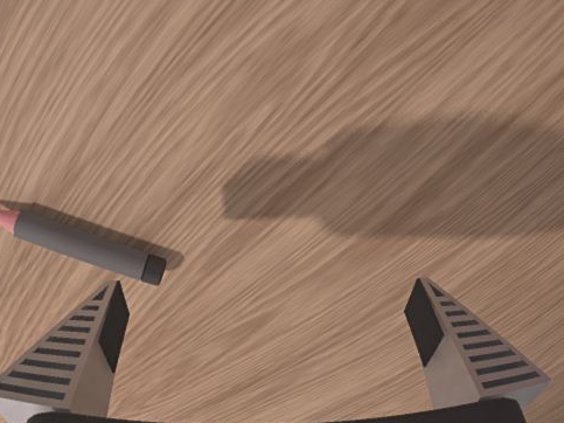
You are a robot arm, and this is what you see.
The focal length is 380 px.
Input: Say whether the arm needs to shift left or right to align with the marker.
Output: My answer: left.
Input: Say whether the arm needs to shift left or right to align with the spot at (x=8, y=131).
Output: My answer: left.
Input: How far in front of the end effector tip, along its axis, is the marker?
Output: 40 millimetres forward.
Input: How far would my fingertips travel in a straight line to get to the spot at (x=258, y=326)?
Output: About 95 millimetres straight-line.
